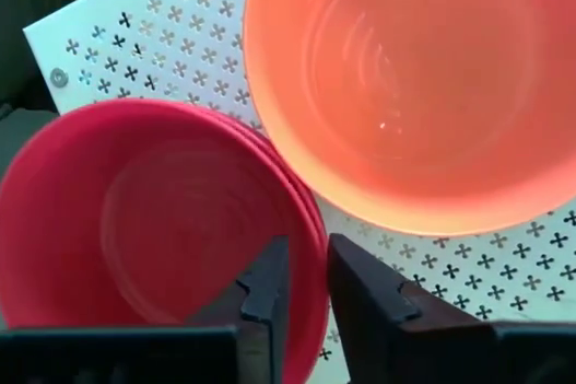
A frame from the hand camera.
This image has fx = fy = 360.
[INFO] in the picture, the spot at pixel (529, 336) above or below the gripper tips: below
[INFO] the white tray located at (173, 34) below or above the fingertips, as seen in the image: above
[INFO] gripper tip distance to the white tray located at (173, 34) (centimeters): 13
